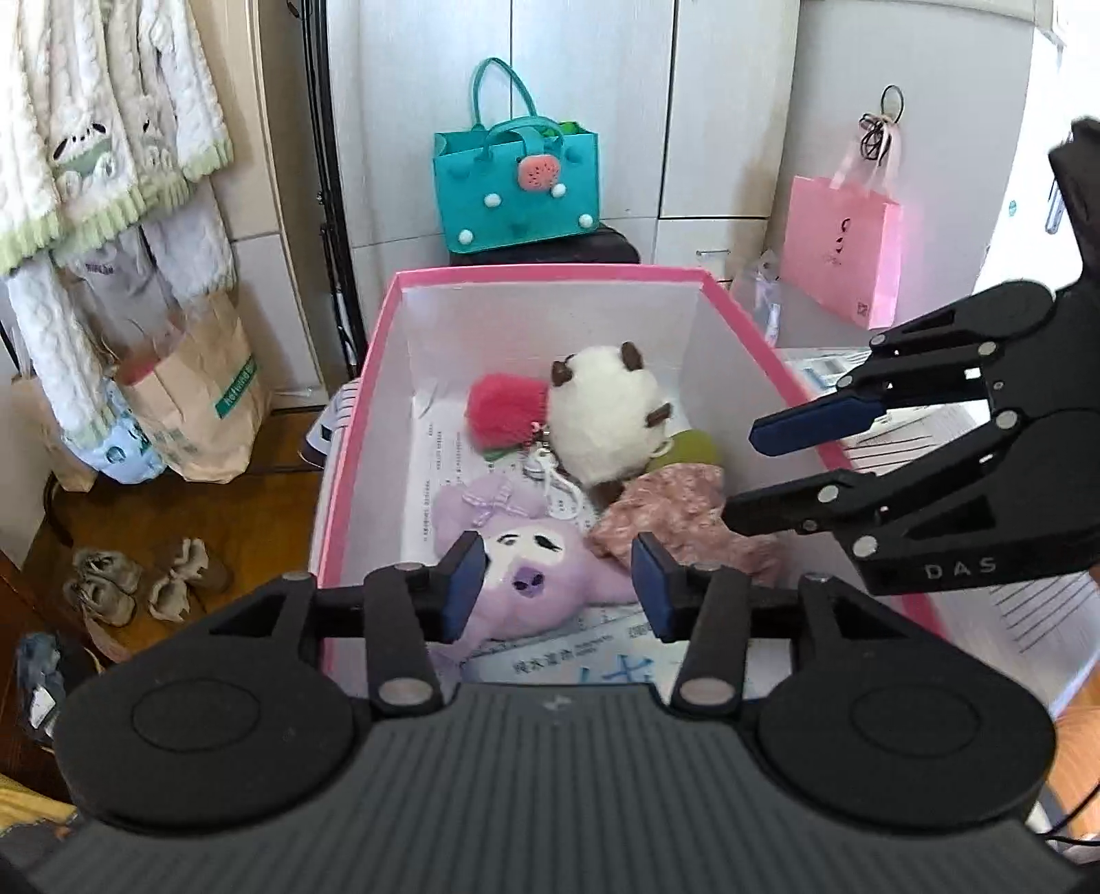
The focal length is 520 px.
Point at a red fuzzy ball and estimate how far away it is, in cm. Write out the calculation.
Location: (506, 410)
Opposite edges: (466, 409), (545, 418)
Apparent size = √((545 − 466)² + (418 − 409)²) = 80 px
Real size ≈ 5.0 cm
Distance = focal length × real size ÷ apparent size = 520 × 5.0 ÷ 80 = 32.5 cm
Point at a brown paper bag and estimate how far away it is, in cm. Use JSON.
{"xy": [200, 399], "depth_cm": 83.9}
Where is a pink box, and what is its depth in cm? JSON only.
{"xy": [551, 276], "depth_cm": 31.3}
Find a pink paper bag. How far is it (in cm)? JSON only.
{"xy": [843, 252], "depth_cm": 89.5}
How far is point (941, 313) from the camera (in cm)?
15.9
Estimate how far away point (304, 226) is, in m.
1.09
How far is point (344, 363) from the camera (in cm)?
139.0
